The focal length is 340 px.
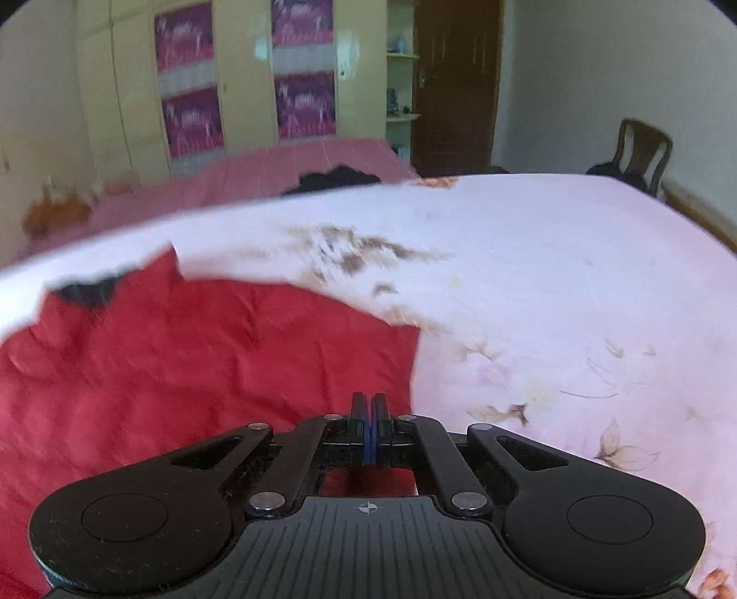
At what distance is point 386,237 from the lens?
0.36m

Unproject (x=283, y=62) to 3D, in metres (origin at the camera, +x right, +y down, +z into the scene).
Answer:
(-0.537, -1.571, 1.632)

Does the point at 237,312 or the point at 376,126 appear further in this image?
the point at 376,126

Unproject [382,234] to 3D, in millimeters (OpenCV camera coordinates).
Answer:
(12, -91, 365)

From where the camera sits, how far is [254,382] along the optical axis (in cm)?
20.4

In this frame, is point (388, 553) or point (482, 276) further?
point (482, 276)

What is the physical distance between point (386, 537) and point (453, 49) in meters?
3.12

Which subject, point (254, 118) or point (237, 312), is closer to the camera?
point (237, 312)

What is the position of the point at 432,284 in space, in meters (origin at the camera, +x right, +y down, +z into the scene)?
(0.053, -0.030, 0.297)

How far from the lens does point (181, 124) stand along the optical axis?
5.541 feet

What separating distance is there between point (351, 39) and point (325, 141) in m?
0.81

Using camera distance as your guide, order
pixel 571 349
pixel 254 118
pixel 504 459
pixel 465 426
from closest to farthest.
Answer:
pixel 504 459 → pixel 465 426 → pixel 571 349 → pixel 254 118

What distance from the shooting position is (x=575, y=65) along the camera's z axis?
161.3 cm

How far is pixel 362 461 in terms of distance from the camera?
9.9cm

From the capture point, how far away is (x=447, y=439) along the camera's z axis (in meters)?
0.08

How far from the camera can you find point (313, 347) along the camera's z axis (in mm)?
228

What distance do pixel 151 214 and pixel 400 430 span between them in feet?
4.84

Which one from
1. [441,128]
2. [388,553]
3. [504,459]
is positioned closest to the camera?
[388,553]

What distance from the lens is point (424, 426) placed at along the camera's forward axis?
94mm

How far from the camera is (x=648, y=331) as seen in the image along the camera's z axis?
245mm

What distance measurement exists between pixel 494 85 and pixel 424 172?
42.84 inches

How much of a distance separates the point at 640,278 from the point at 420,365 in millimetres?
303

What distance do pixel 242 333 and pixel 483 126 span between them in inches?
125.50
